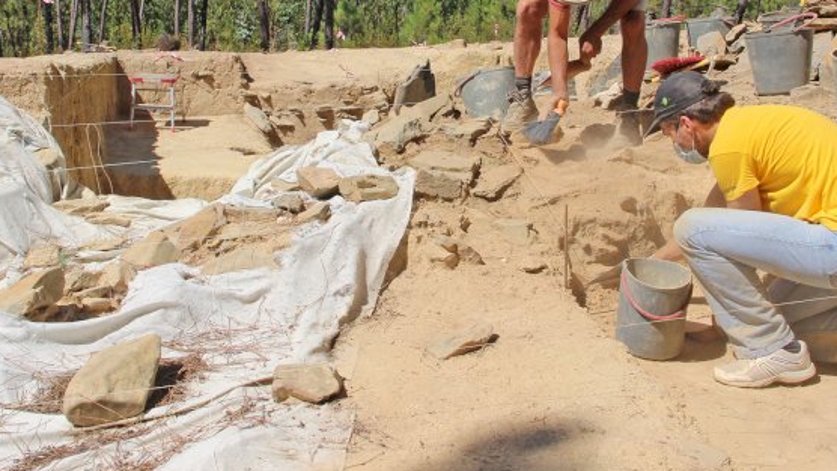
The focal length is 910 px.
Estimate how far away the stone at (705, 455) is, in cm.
253.3
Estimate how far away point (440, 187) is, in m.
4.609
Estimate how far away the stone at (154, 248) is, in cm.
422.3
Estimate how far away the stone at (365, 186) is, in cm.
453.5
